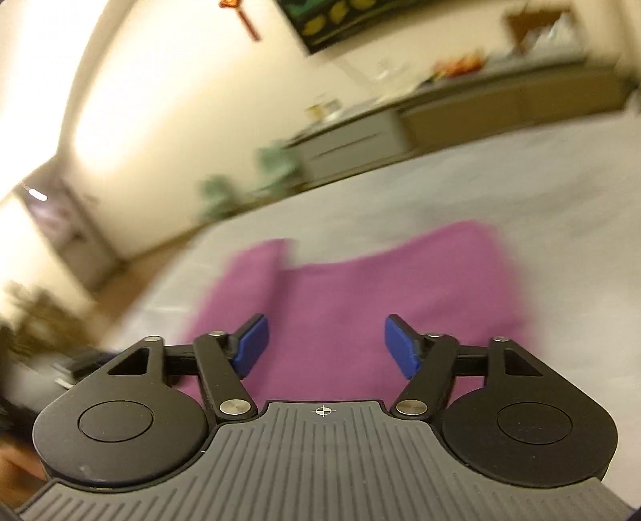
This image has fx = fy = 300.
(1) Tell me the distance between the point at <561, 305> and the point at <92, 234>. Give it in metres.
Solution: 5.097 m
(2) Tell me the distance between the point at <251, 5> and the point at <518, 169>. Give it in metres.
Solution: 1.922 m
(3) Tell me the distance between the point at <326, 483> and the point at <99, 193>. Give it in metres.
Solution: 4.525 m
(4) What's the z-distance of the point at <92, 234> from the camera? Give it in metres.
Solution: 3.583 m
